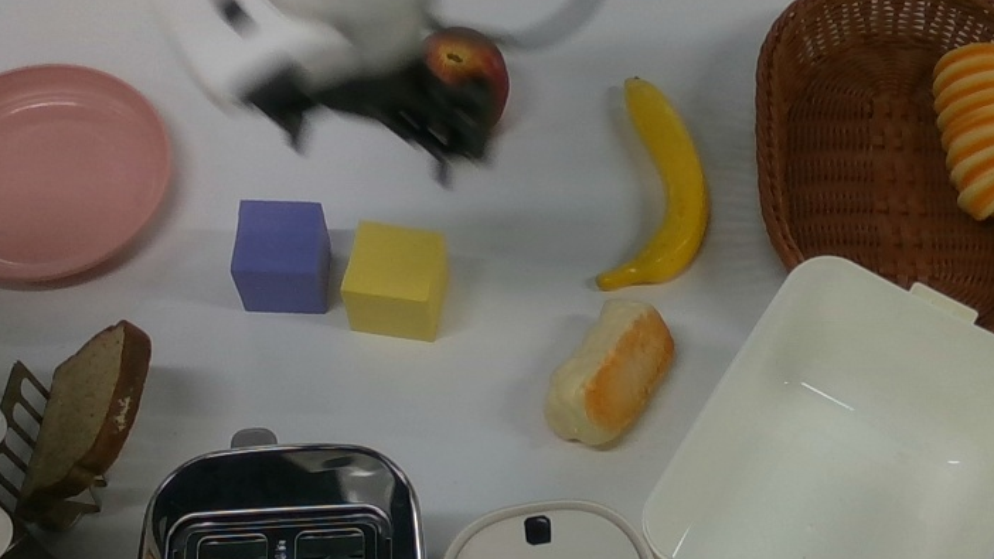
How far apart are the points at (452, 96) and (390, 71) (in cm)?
5.7
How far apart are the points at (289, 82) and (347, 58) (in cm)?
15.0
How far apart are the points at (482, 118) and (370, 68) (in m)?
0.095
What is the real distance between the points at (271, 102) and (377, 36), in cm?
16.4
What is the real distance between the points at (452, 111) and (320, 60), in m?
0.115
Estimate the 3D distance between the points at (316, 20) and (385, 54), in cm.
4.6
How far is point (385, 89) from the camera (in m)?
0.647
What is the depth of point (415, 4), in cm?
58.7
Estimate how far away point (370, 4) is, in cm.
56.1
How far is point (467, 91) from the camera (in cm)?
68.1
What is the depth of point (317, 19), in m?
0.567
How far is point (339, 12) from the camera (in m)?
0.561
